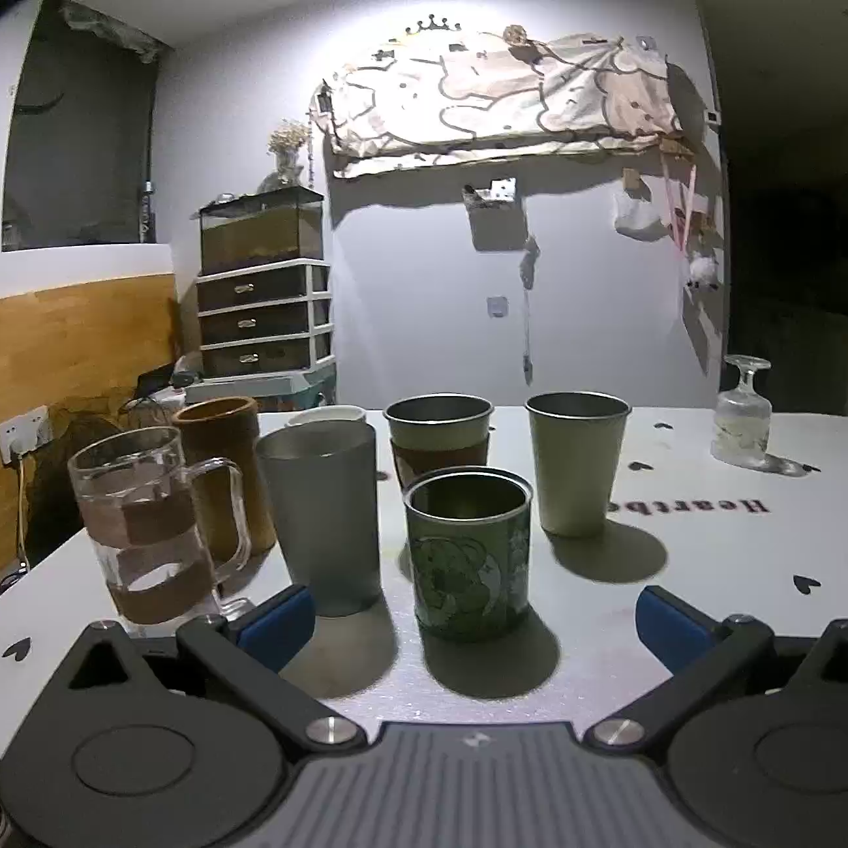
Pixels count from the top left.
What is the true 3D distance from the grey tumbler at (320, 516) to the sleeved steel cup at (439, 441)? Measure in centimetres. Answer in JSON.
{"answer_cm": 10.4}

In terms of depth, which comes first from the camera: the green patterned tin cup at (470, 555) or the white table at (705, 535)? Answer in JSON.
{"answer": "green patterned tin cup"}

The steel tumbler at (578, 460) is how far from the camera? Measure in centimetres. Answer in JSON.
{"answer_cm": 34.5}

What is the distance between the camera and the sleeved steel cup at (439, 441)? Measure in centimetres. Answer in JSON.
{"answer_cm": 33.0}

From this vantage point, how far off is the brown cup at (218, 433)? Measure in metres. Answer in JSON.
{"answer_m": 0.311}

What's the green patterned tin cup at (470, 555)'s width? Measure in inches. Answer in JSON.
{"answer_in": 2.6}

